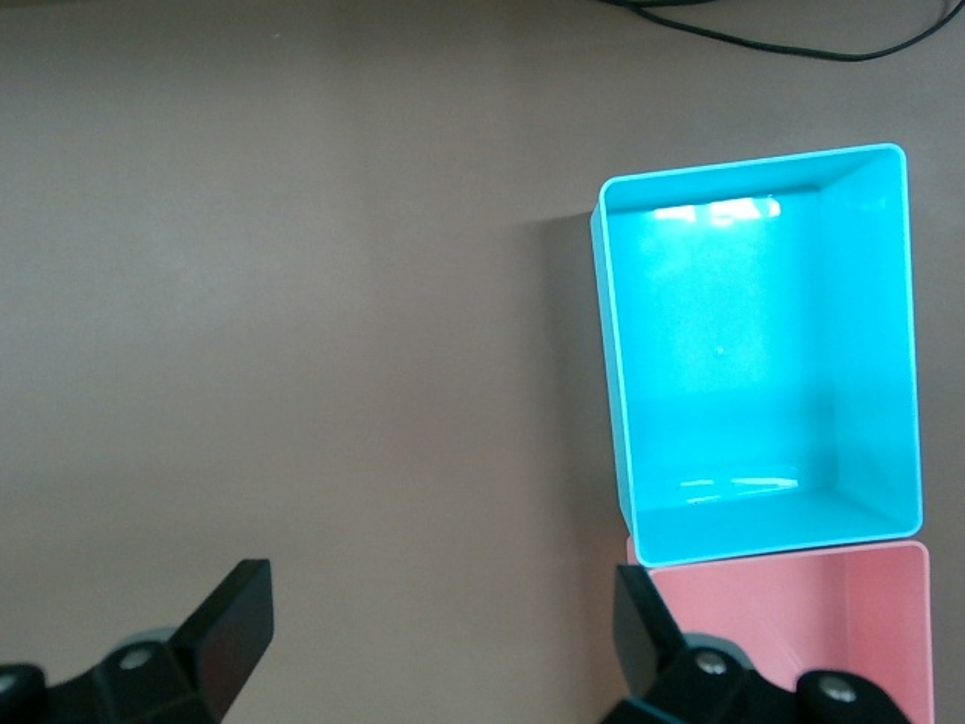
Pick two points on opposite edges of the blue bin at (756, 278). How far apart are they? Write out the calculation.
Physical span ≈ 32.3 cm
Edge pixels: (745, 162), (785, 549)
Span in the image = √((785 − 745)² + (549 − 162)²) = 389 px
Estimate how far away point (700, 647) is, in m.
0.11
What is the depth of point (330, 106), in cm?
54.7
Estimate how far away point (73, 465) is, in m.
0.58
